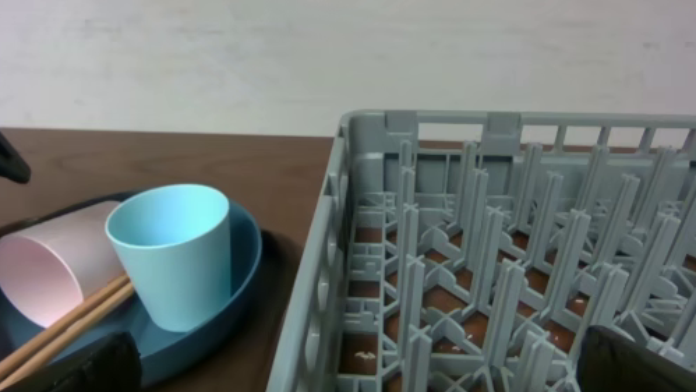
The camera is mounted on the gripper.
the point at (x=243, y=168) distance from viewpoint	54.3 cm
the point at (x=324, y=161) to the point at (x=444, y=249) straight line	24.4 cm
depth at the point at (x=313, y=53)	57.0 cm
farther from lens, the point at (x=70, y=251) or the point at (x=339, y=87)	The point at (x=339, y=87)
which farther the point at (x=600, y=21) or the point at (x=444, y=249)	The point at (x=600, y=21)
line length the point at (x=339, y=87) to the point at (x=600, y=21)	31.5 cm
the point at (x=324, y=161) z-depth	55.9 cm
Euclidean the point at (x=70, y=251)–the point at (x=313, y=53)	37.6 cm
